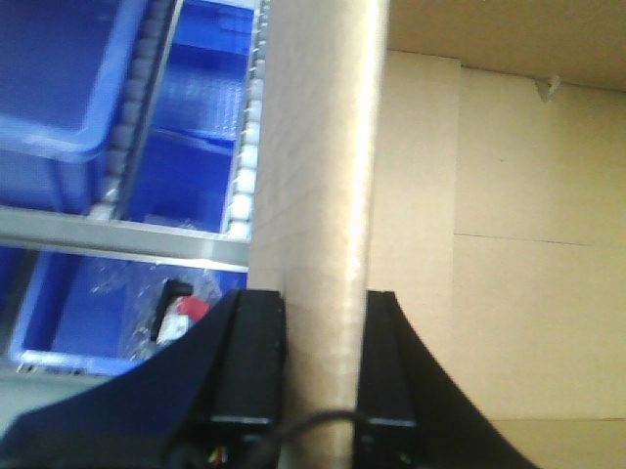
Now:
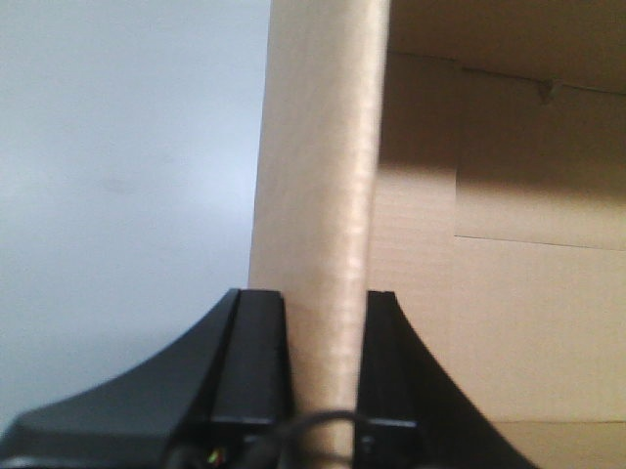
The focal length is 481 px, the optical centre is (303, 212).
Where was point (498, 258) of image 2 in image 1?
[498, 257]
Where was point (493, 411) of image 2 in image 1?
[492, 409]
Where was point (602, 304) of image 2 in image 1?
[602, 302]
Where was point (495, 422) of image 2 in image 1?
[494, 420]
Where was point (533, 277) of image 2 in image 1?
[533, 275]
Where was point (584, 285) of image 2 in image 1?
[584, 284]
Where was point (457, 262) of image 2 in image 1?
[457, 260]
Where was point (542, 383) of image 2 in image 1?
[542, 382]
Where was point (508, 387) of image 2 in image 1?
[508, 386]
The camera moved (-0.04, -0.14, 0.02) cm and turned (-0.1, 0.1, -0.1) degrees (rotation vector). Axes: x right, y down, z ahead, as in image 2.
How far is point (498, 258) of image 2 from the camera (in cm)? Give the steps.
Same point in image 1: (498, 257)
Lens distortion: small
Without the rotation = (498, 257) rotated by (0.1, -0.1, 0.1) degrees = (497, 256)
Disparity in y = 256 - 258 = -2 px, too small to triangulate
Estimated depth ≈ 34.7 cm
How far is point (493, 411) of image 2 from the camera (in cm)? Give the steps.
Same point in image 1: (492, 409)
Lens distortion: small
Without the rotation = (492, 409) rotated by (0.1, -0.1, 0.1) degrees = (491, 408)
Disparity in y = 408 - 411 = -3 px, too small to triangulate
Estimated depth ≈ 33.5 cm
